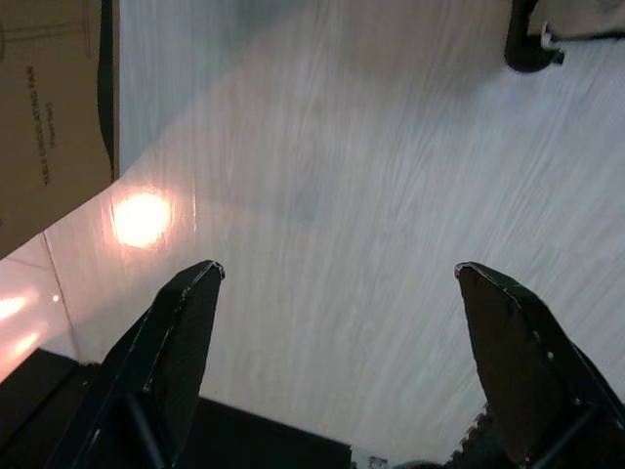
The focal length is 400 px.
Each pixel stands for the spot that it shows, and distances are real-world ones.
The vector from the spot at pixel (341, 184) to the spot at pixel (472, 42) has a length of 269 mm.
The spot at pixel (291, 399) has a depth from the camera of 964 mm.
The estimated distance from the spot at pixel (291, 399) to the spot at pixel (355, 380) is 185 mm.
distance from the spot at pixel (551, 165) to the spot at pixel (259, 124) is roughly 439 mm
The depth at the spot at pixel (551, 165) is 572 mm.
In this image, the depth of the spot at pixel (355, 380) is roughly 888 mm.
